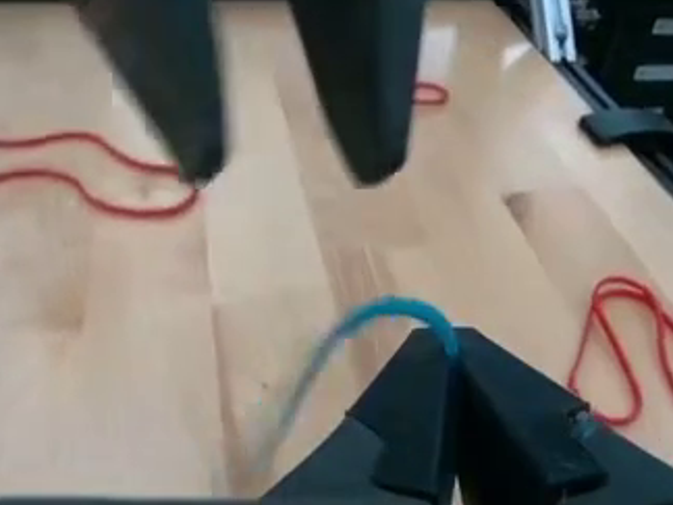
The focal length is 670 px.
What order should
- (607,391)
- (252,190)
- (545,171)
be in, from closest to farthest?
(607,391) < (252,190) < (545,171)

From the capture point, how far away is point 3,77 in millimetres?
386

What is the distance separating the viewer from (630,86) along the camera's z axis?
0.58m

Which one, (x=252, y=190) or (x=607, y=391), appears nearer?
(x=607, y=391)

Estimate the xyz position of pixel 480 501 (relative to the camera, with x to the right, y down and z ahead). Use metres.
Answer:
(0.018, 0.031, 0.081)

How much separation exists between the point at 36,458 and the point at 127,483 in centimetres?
3.0

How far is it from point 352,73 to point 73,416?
0.17m

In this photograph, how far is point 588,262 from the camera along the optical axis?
29.2cm

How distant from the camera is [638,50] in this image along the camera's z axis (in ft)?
1.83

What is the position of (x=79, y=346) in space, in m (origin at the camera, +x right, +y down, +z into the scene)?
(-0.091, 0.033, 0.246)

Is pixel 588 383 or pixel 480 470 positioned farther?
pixel 588 383

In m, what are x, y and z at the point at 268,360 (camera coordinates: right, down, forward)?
(-0.024, 0.039, 0.245)

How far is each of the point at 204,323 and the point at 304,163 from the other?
114mm

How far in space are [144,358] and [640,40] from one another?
1.643ft

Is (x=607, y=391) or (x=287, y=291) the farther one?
(x=287, y=291)

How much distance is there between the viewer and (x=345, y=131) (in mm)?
111

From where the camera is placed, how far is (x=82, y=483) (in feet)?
0.68

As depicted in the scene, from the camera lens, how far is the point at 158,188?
0.32 m

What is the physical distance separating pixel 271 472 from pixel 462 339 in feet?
0.43

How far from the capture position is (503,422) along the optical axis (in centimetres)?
7.2

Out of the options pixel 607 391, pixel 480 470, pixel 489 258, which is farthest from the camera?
pixel 489 258

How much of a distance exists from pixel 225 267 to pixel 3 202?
10.7 centimetres

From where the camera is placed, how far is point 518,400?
77 millimetres
